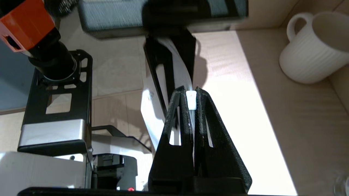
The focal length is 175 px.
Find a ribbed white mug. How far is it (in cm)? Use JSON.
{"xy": [313, 49], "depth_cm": 27.6}
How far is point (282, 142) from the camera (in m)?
0.29
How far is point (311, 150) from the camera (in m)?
0.28
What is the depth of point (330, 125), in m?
0.30
